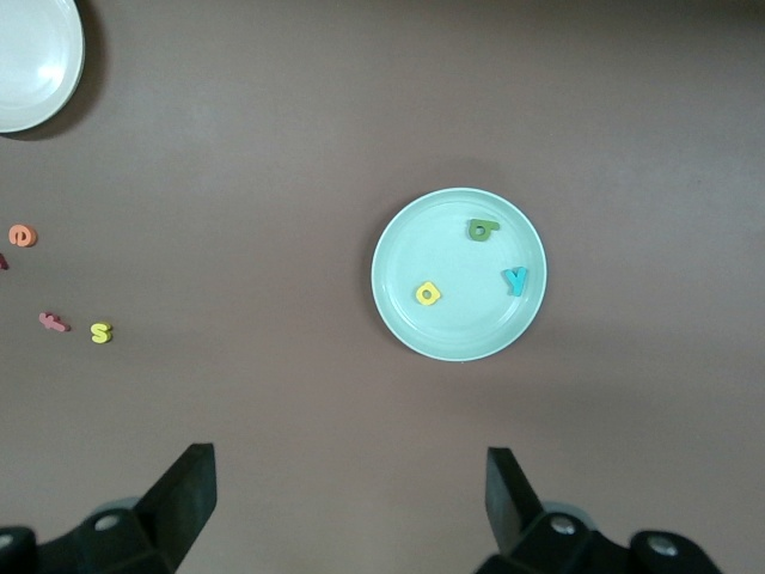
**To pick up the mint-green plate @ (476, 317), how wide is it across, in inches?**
~7.8 inches

